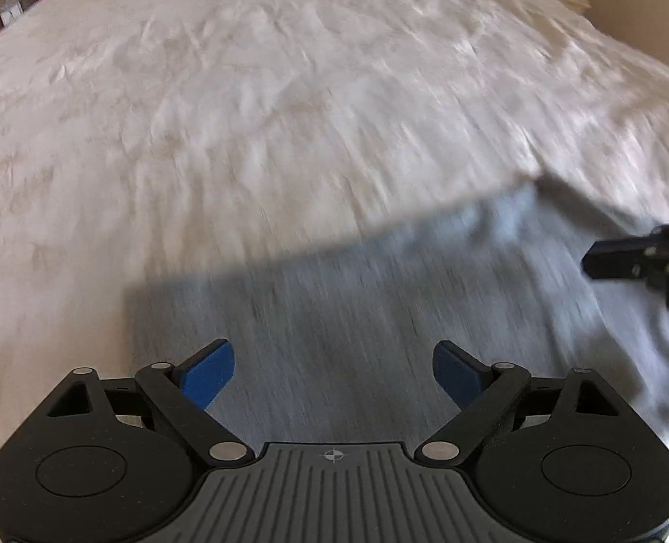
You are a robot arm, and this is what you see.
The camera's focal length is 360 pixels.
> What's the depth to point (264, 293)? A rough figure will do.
8 in
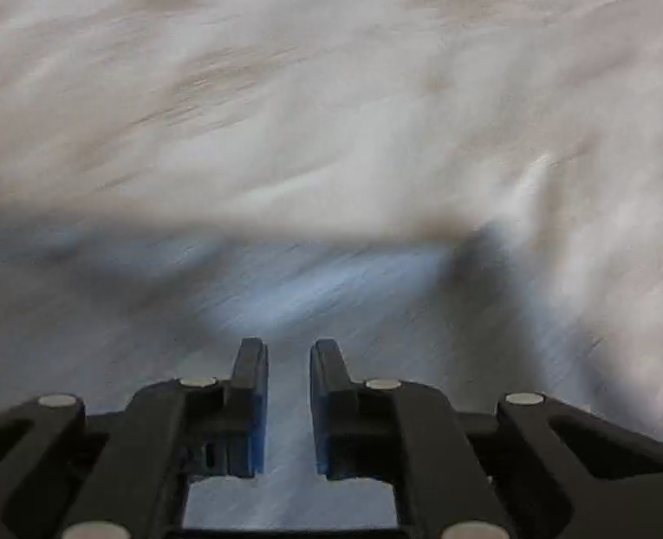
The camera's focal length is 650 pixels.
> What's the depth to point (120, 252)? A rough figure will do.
9 in
